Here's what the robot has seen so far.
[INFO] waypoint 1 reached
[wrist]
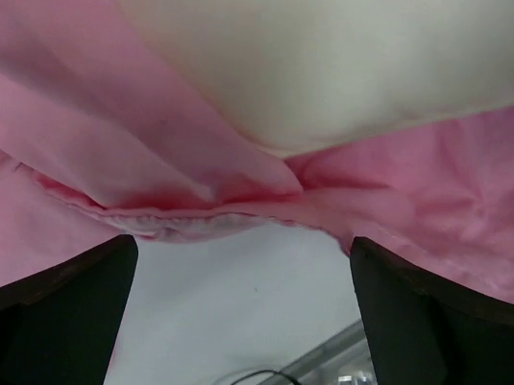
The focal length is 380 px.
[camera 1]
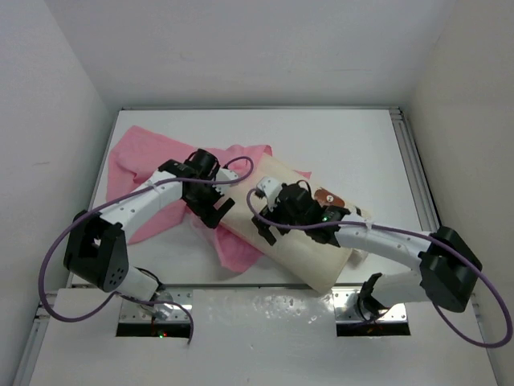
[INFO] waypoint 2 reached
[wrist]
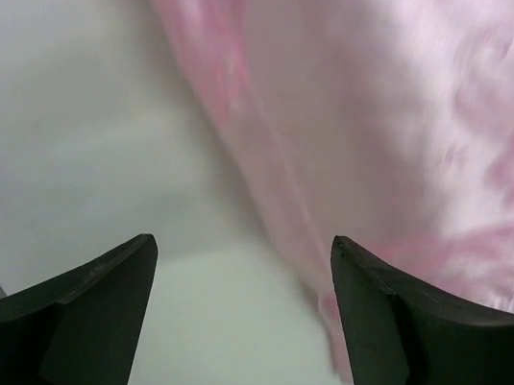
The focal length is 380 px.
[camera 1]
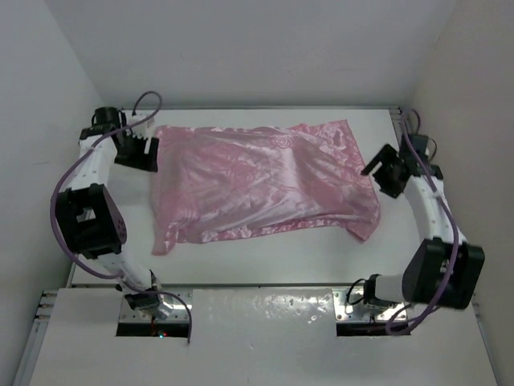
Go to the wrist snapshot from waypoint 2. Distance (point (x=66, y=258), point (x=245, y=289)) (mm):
139
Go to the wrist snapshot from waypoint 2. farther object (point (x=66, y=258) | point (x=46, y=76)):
point (x=66, y=258)
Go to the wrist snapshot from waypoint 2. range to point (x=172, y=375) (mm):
322
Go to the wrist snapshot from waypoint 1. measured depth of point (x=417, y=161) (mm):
210
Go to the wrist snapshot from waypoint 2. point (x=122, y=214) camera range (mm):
272
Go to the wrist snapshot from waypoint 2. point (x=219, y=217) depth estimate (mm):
273
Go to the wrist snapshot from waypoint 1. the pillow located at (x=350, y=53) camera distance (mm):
180
